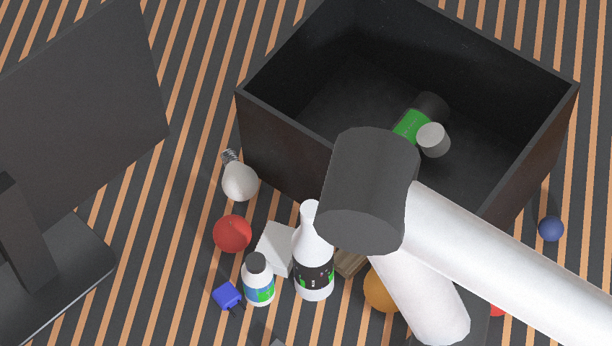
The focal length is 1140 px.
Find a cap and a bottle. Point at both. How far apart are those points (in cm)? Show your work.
Cap: pixel (433, 140), depth ≈ 175.5 cm
Bottle: pixel (258, 280), depth ≈ 163.7 cm
Difference across the image ≈ 33.6 cm
Depth difference = 175.5 − 163.7 = 11.8 cm
Total distance = √(difference across the image² + depth difference²) = √(33.6² + 11.8²) = 35.6 cm
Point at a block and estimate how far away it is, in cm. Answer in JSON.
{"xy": [348, 263], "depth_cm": 171.7}
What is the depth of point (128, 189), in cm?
181.8
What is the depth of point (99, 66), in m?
1.52
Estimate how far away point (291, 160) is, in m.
1.70
